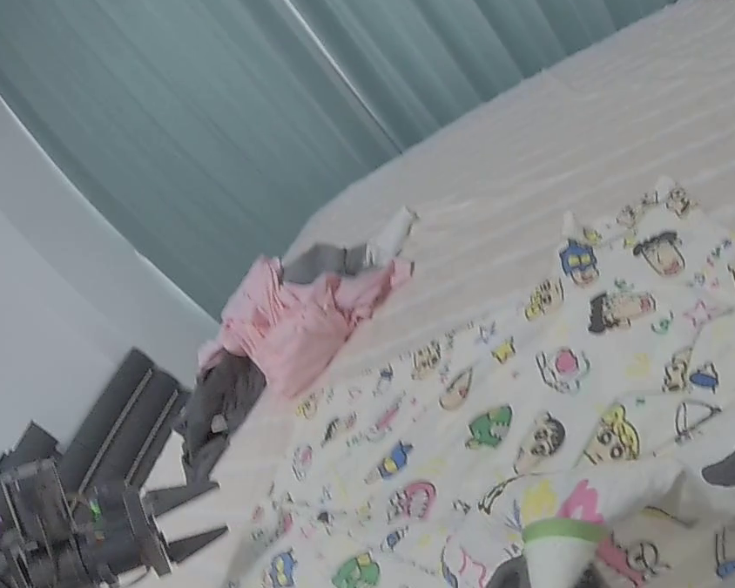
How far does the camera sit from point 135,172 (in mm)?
2360

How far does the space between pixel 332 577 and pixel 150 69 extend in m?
2.261

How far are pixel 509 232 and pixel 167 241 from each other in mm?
2422

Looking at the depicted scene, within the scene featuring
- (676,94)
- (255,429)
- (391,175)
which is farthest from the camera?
(391,175)

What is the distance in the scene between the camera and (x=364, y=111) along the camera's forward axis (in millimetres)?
1783

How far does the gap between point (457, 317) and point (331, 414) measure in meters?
0.205

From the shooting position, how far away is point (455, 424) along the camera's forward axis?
0.393 metres

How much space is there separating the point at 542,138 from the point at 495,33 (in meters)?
0.924

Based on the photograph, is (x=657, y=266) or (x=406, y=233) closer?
(x=657, y=266)

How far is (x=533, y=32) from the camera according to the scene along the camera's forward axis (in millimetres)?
1385

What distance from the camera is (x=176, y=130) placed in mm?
2128

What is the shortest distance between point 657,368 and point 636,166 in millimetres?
315

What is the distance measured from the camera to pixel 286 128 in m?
1.948

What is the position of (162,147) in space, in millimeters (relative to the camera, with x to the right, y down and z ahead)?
(-1025, -695, 2211)

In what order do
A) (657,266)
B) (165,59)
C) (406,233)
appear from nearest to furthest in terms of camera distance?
(657,266) → (406,233) → (165,59)

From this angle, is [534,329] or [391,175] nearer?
[534,329]

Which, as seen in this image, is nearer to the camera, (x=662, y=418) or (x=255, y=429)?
(x=662, y=418)

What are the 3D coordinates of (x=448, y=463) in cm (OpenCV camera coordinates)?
(6.3, 14.3, 36.2)

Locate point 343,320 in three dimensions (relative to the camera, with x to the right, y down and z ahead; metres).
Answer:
(-0.038, 0.040, 0.719)

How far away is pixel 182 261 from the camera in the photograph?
8.774 ft

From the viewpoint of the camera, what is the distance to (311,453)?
55.1 cm

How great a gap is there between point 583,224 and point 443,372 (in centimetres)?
22.8

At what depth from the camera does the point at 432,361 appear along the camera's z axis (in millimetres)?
489
